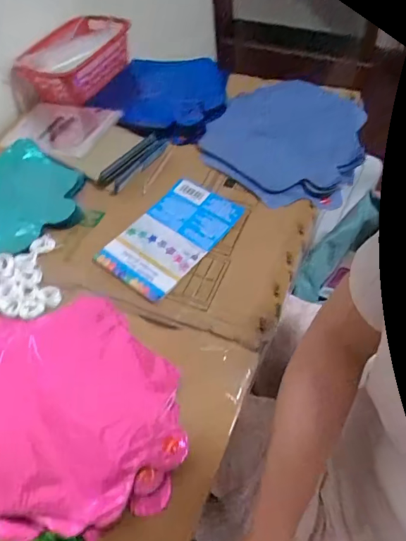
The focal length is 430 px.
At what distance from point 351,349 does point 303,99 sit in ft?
1.713

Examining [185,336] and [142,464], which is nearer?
[142,464]

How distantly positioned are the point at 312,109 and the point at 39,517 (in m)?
0.732

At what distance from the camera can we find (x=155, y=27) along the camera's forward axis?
41.40 inches

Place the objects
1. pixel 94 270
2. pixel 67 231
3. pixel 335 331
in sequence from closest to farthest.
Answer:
pixel 335 331
pixel 94 270
pixel 67 231

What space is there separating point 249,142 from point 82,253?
0.353 m

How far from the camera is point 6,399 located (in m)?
0.460

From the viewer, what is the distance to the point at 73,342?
1.612 ft

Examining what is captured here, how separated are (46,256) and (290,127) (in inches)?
18.28

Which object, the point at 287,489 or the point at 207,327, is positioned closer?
the point at 287,489

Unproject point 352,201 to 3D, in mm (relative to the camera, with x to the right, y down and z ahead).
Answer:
(343, -157, 985)

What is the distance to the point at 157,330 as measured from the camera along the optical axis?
1.654 feet

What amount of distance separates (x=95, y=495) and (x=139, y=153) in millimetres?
493

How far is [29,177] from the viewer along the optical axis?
66.1 centimetres

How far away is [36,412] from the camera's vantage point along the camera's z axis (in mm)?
449

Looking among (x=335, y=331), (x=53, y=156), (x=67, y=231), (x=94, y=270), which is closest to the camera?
(x=335, y=331)

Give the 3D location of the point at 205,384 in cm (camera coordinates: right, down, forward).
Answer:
(0.3, 12.4, 47.0)

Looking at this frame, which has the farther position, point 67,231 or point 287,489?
point 67,231

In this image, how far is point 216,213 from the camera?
612mm

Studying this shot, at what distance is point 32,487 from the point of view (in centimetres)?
40.8

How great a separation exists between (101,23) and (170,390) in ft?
2.690

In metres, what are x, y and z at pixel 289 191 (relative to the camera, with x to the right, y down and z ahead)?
(0.127, -0.117, 0.634)

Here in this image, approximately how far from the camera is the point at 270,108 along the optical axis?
2.524ft
